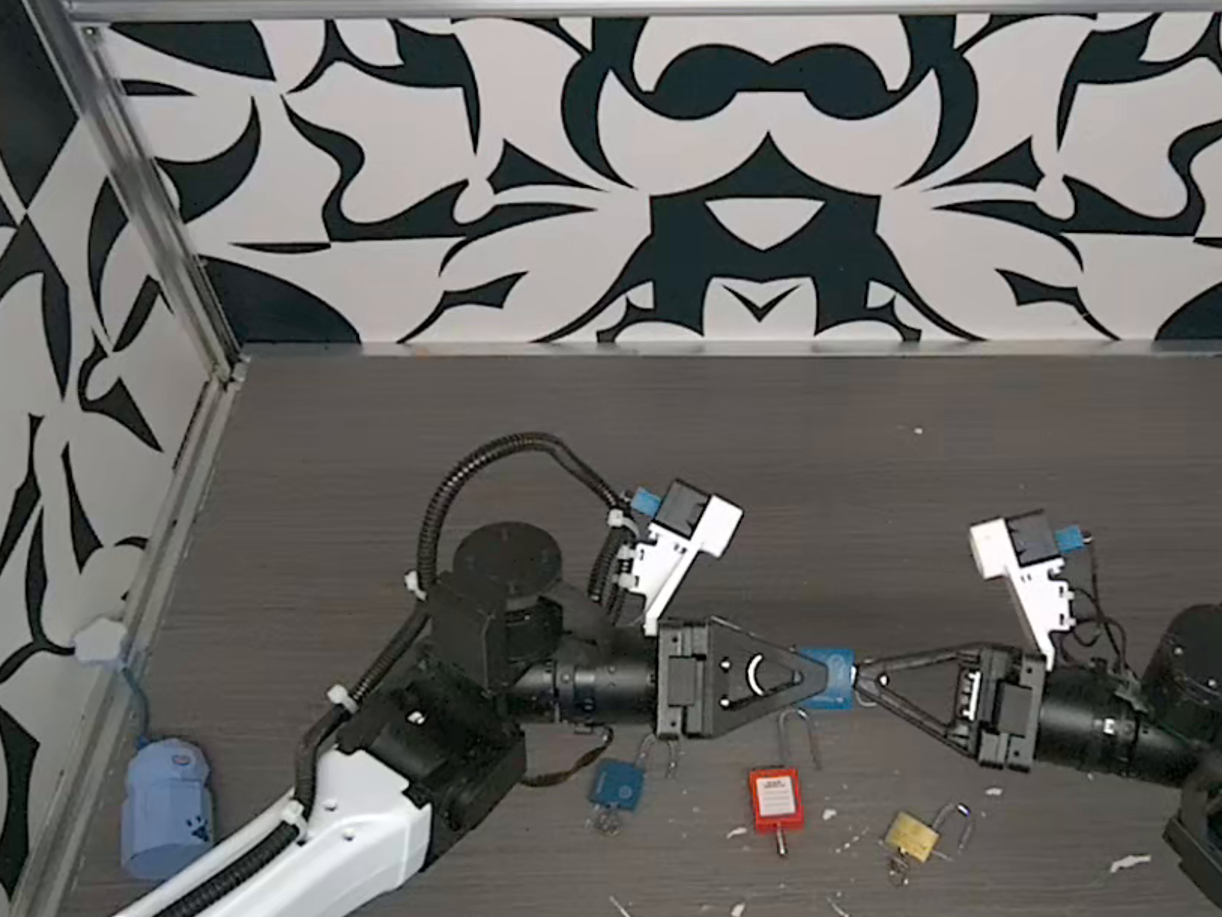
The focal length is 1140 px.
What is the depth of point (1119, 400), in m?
1.269
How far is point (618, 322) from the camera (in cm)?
126.1
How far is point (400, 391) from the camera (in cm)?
125.8
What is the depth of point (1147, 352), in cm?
129.2
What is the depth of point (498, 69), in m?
1.034
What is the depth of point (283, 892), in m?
0.495
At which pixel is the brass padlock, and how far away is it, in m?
(917, 838), 0.898 m
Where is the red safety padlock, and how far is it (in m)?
(776, 797), 0.898 m
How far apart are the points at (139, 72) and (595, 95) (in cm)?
40.7
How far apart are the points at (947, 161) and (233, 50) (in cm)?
67.0
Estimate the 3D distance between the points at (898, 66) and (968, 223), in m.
0.199
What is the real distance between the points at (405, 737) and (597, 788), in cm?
35.2
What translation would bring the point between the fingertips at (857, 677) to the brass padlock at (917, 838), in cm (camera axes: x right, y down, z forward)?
7.6, 16.6, 22.0
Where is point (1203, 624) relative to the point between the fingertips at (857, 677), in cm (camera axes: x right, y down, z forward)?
16.6, -4.4, -9.2
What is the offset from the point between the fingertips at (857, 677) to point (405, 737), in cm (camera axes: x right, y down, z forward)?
-24.5, 1.5, -9.1
